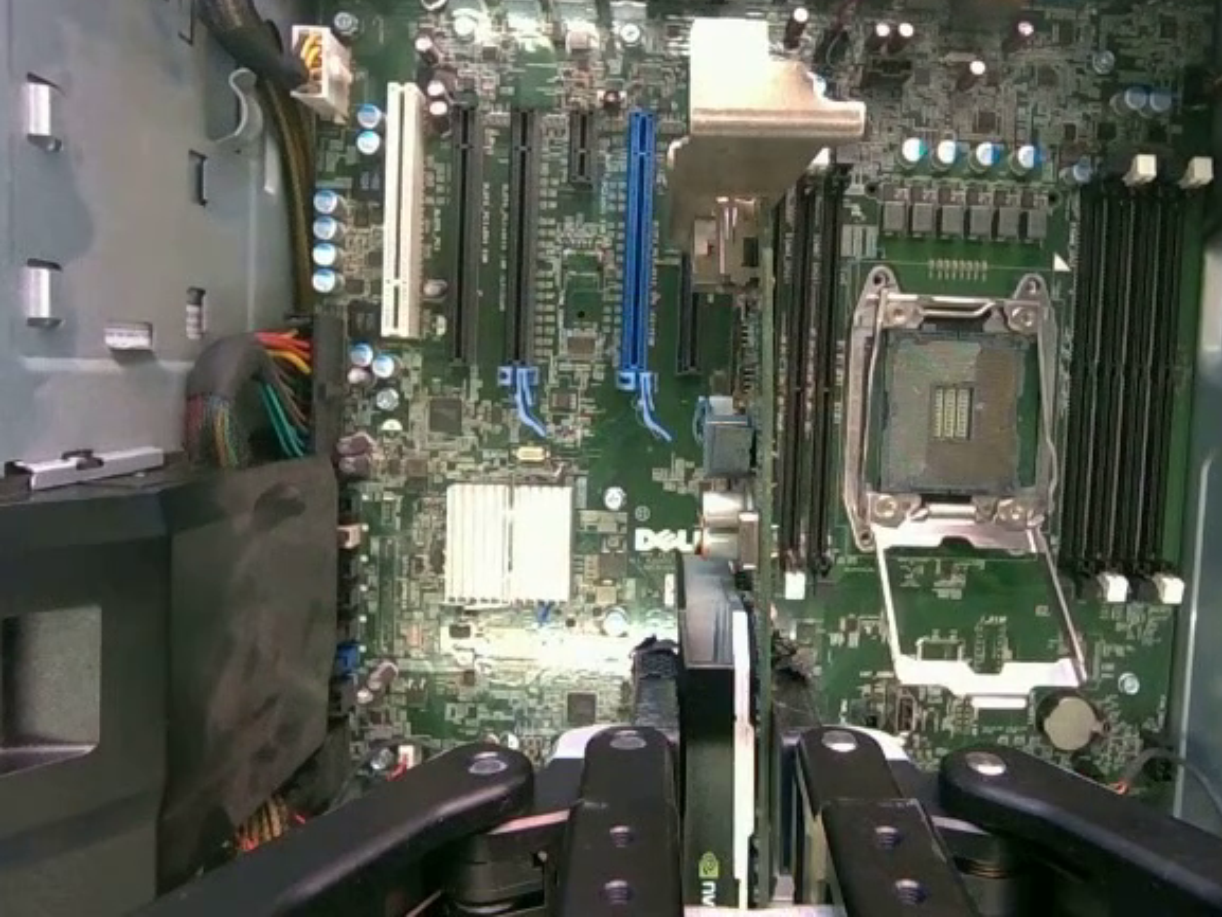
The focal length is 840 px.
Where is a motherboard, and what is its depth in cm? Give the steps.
Location: (939, 346)
Endpoints: (352, 344), (1190, 375)
Size in pixels = √((1190 - 352)² + (375 - 344)²) = 839 px
True size ≈ 30.4 cm
Distance = focal length × true size / size in pixels = 840 × 30.4 / 839 = 30.4 cm
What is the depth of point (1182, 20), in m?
0.299
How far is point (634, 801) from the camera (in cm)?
9.2
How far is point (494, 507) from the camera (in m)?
0.297
